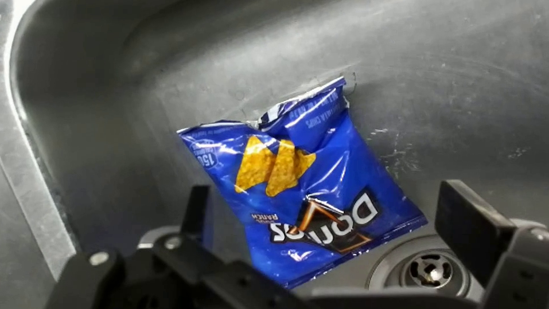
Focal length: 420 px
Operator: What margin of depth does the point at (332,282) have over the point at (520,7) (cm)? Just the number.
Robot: 7.4
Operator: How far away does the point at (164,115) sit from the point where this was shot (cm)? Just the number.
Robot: 32.0
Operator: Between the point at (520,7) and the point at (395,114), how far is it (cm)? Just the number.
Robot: 9.9
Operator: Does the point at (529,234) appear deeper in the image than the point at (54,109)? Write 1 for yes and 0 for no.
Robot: 0
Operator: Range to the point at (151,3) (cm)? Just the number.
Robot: 25.7
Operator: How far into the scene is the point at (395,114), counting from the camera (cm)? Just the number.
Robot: 30.4
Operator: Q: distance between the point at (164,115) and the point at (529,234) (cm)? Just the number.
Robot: 26.1
